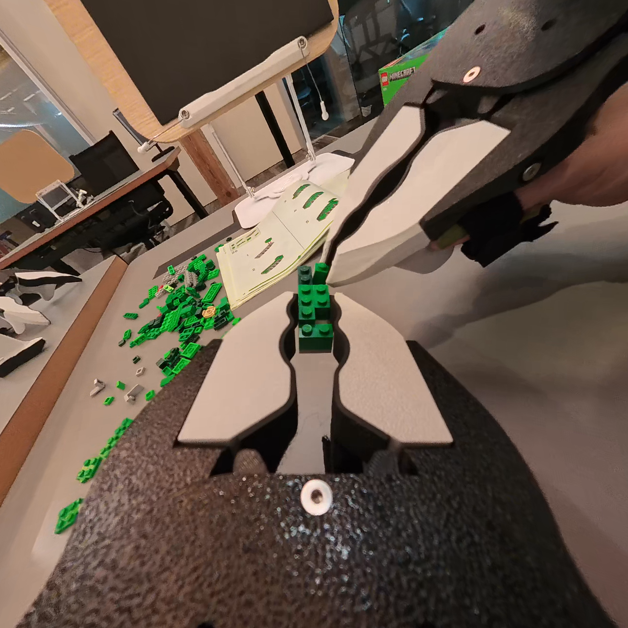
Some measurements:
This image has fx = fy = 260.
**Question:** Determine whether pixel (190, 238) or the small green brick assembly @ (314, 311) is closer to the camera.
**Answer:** It looks like the small green brick assembly @ (314, 311) is nearer.

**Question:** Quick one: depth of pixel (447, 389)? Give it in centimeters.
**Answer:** 7.6 cm.

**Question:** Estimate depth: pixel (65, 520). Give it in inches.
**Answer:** I'd say 7.6 in.

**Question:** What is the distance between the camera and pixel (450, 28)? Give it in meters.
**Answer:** 0.121 m or so.

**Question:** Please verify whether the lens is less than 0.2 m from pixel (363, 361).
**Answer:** Yes.

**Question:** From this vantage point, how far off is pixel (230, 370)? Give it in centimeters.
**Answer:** I'd estimate 8.2 cm.

